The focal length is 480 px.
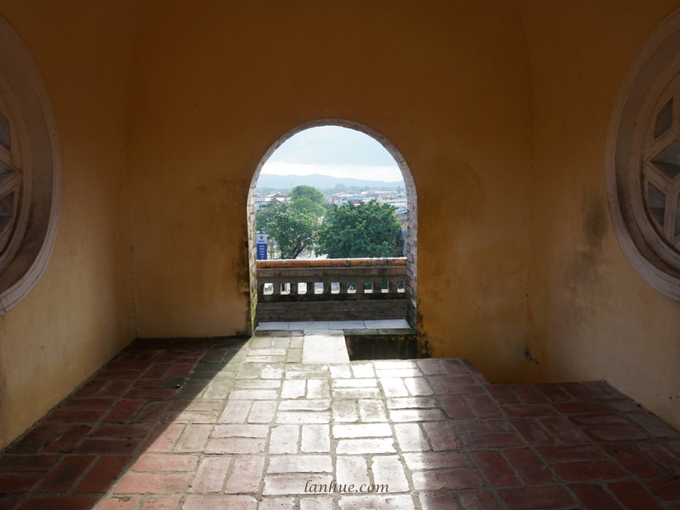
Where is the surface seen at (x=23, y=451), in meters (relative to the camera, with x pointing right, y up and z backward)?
(-1.91, -1.19, -2.85)

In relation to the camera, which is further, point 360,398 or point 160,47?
point 160,47

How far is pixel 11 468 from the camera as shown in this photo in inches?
105

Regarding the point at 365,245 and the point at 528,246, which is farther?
the point at 365,245

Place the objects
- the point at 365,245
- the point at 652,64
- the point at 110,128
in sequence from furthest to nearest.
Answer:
the point at 365,245, the point at 110,128, the point at 652,64

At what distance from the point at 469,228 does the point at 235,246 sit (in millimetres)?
2479

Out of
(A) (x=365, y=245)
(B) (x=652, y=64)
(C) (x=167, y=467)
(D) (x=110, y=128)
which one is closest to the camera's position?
(C) (x=167, y=467)

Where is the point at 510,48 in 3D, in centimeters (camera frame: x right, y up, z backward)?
(172, 208, -483)

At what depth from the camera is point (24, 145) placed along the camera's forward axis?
3.26m

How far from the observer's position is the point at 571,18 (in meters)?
3.91

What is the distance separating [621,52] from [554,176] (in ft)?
4.22

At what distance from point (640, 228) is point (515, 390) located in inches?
59.4

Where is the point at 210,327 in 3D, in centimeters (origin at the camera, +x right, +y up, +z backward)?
(-139, -78, -509)

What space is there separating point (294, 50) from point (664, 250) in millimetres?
3651

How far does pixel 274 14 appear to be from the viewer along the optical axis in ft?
15.3

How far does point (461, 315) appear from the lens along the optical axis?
5.14 m

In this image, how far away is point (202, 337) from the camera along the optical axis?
5.07 metres

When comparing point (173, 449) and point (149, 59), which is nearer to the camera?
point (173, 449)

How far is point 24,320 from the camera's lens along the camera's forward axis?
3111 mm

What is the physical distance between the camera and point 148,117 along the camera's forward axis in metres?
4.77

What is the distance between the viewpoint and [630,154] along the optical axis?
140 inches

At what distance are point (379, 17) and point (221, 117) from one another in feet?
6.10

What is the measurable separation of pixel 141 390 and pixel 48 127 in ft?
6.82
